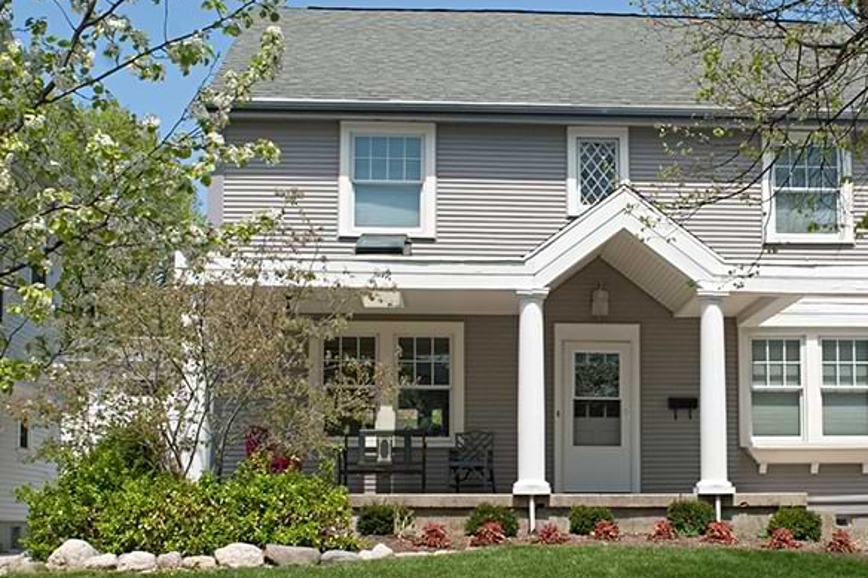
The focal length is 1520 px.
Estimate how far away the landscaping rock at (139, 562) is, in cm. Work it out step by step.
Opposite edges: (117, 561), (157, 561)
True span ≈ 37.3 cm
Span in pixels = 157 − 117 = 40 px
Distance from the camera = focal length × true span ÷ span in pixels = 1520 × 37.3 ÷ 40 = 1417.4 cm
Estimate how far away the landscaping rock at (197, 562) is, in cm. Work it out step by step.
Opposite edges: (181, 563), (217, 563)
True span ≈ 33.6 cm
Span in pixels = 217 − 181 = 36 px
Distance from the camera = focal length × true span ÷ span in pixels = 1520 × 33.6 ÷ 36 = 1418.7 cm
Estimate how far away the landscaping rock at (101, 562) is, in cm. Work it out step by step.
Opposite edges: (84, 563), (118, 563)
True span ≈ 31.1 cm
Span in pixels = 118 − 84 = 34 px
Distance from the camera = focal length × true span ÷ span in pixels = 1520 × 31.1 ÷ 34 = 1390.4 cm
